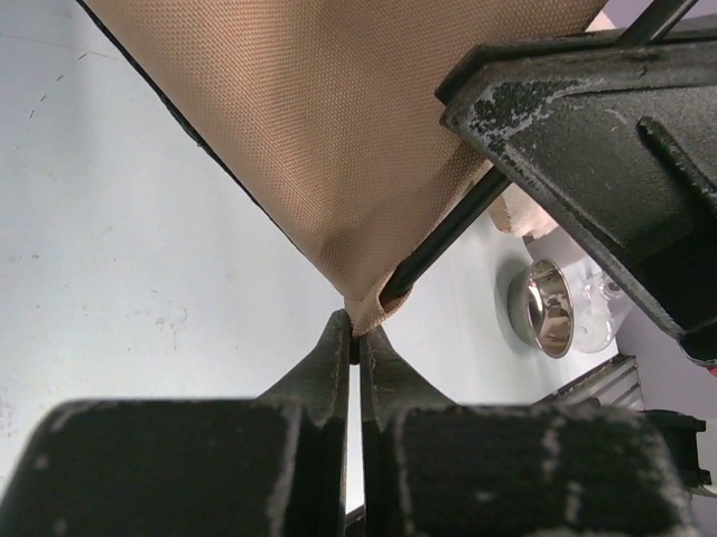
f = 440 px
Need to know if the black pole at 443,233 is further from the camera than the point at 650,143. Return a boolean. true
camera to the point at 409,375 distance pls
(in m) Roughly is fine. 0.09m
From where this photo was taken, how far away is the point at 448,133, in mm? 100mm
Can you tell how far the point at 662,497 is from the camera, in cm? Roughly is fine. 3cm
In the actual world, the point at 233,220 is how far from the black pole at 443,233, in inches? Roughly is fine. 8in
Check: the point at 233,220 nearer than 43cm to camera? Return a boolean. true
